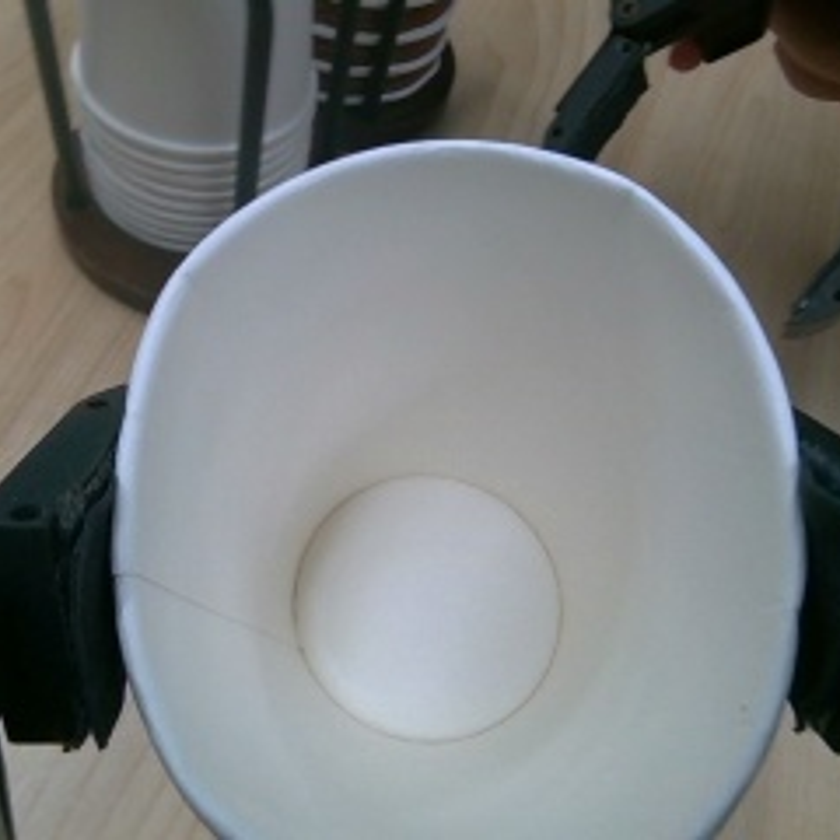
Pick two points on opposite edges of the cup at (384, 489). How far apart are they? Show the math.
True size ≈ 7.1 cm
Edge pixels: (120, 489), (796, 489)
Apparent size = 796 − 120 = 676 px
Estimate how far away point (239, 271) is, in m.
0.088
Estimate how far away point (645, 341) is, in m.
0.091
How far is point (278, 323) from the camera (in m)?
0.095
